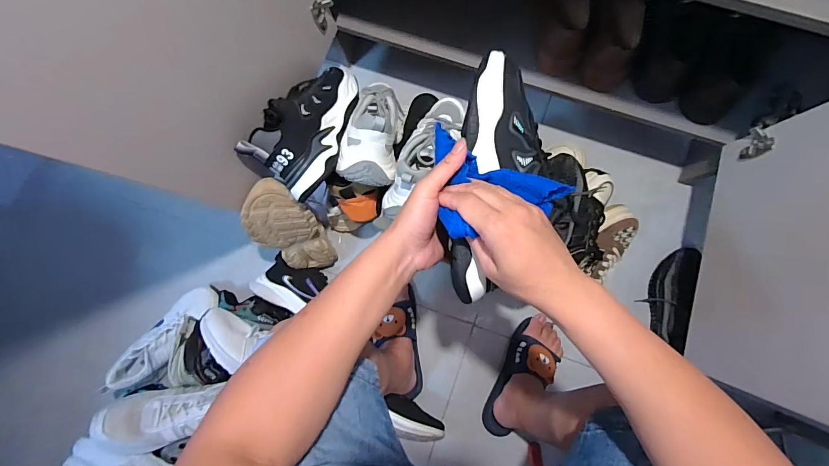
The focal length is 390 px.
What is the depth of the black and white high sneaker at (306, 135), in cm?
66.7
